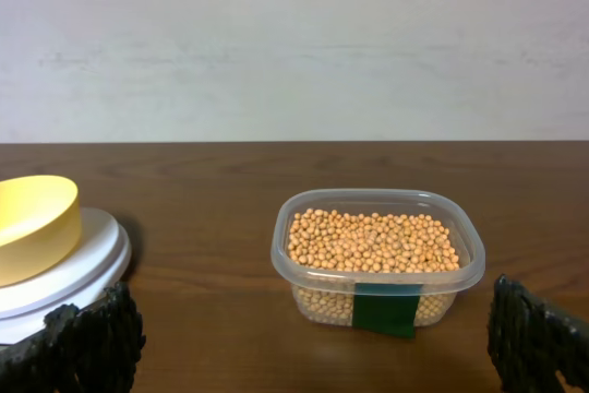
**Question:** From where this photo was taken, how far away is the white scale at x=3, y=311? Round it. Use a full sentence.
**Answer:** The depth of the white scale at x=3, y=311 is 26 cm.

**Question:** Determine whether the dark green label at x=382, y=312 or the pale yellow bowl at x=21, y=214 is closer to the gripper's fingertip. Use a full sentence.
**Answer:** Of the dark green label at x=382, y=312 and the pale yellow bowl at x=21, y=214, the fingers are closer to the dark green label.

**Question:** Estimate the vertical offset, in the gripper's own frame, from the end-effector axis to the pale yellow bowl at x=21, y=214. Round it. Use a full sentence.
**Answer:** The up/down offset of the pale yellow bowl at x=21, y=214 from the tool axis, in gripper coordinates, is 8 cm down.

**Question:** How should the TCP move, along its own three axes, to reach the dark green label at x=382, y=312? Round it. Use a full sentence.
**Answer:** In gripper coordinates, the offset from the fingertips to the dark green label at x=382, y=312 is 6 cm right, 12 cm down and 14 cm forward.

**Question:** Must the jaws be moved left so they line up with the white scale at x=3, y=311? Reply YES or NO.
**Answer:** YES

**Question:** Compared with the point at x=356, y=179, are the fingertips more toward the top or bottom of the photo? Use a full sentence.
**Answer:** The fingertips are closer to the bottom edge than the point at x=356, y=179.

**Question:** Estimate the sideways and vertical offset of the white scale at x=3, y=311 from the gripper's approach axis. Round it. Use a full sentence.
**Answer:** To line the gripper up with the white scale at x=3, y=311 in its own frame, it should move 23 cm left and 12 cm down.

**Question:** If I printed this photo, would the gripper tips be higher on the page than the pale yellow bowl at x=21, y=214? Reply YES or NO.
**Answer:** NO.

